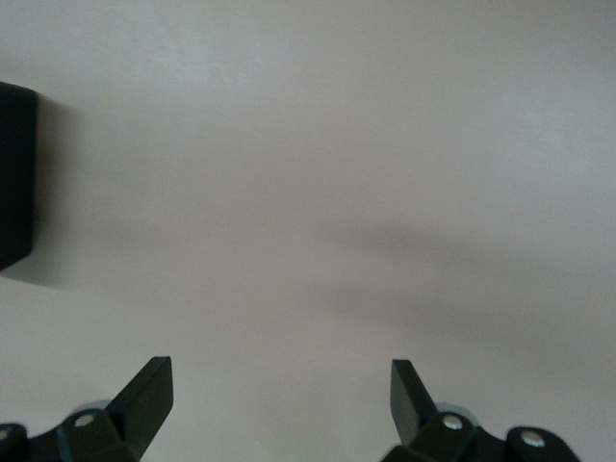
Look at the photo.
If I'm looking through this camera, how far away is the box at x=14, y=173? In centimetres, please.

About 44.3 cm.

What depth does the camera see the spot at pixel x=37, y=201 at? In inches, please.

The camera is 19.2 in from the spot at pixel x=37, y=201.

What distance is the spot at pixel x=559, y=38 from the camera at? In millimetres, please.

Looks like 421 mm.

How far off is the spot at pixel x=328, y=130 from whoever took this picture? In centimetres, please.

Roughly 45.5 cm.

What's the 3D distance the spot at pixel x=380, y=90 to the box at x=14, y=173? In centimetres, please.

It's about 44.9 cm.

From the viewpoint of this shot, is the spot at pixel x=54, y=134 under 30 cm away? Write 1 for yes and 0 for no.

0

